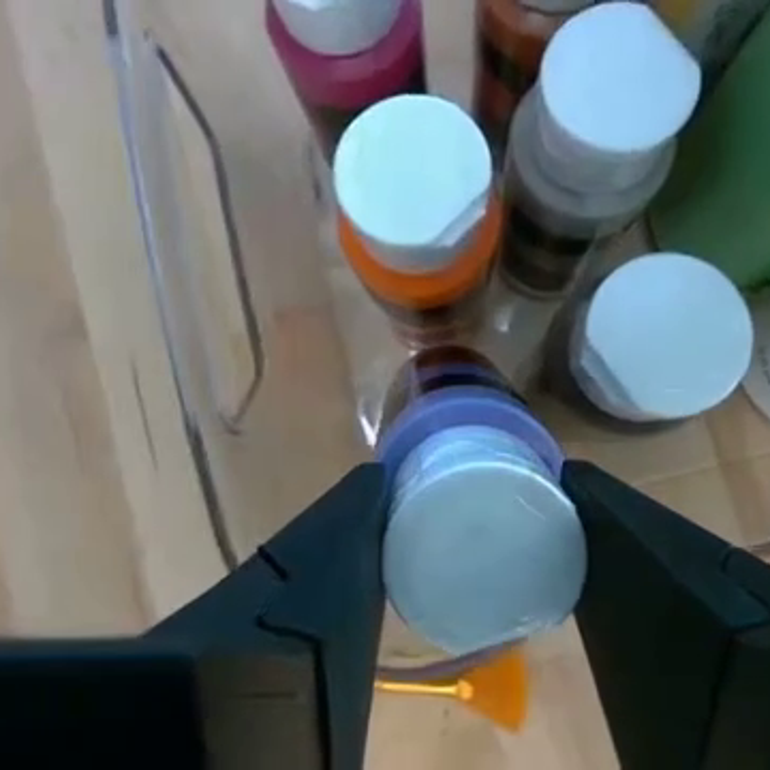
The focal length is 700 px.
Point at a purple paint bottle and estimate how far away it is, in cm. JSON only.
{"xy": [347, 41], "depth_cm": 13.5}
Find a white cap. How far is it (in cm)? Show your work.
Location: (666, 330)
Edges: (576, 336), (751, 336)
Size in the image = 751 - 576 = 175 px
Real size ≈ 2.8 cm
Depth = focal length × real size / size in the image = 700 × 2.8 / 175 = 11.2 cm
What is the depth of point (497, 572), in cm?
9.1
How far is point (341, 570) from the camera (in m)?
0.070
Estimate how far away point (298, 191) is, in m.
0.224
